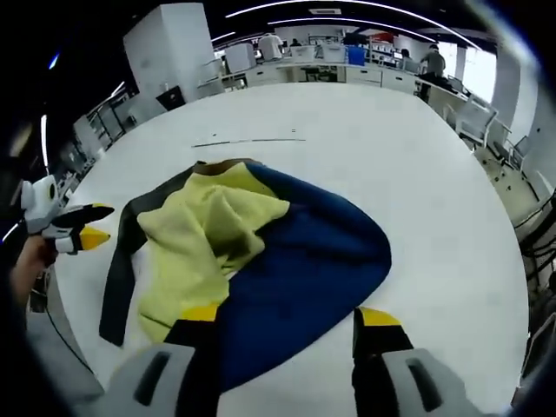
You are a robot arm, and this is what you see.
Is point x=148, y=142 further back in the scene than point x=252, y=327? Return a boolean.

true

Estimate the extra distance from the camera to point x=281, y=203 compared with point x=264, y=328.

4.8 centimetres

depth of point x=367, y=83

140.9 centimetres

Let me check the distance from point x=252, y=327 to point x=264, y=328.

1.1 centimetres

Compute the depth of point x=270, y=112 in camera coordinates.

43.9 centimetres

What's the z-distance of point x=399, y=247 from the camera?

17.3 centimetres

